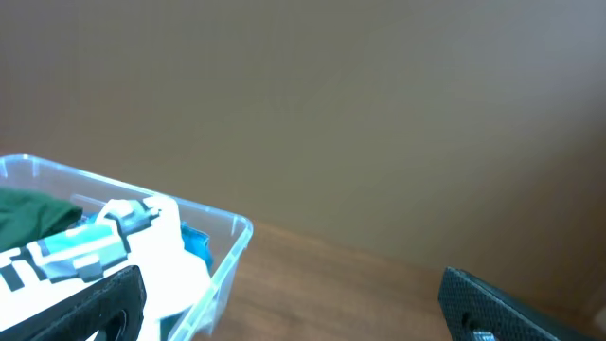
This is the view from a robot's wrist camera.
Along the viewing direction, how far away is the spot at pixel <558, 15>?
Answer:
0.446 metres
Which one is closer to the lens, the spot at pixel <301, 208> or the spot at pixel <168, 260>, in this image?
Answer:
the spot at pixel <168, 260>
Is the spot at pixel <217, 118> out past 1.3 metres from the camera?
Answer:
nope
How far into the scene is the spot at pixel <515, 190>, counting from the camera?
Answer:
0.554 metres
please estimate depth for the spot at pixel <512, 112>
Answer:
0.505 metres
